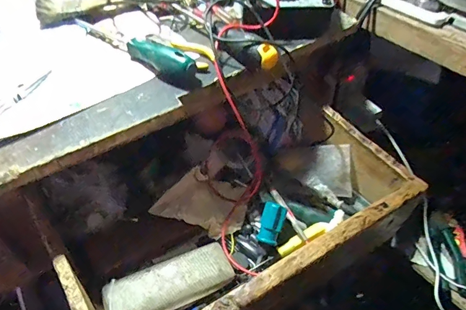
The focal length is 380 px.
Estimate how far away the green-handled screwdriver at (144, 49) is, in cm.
45.2
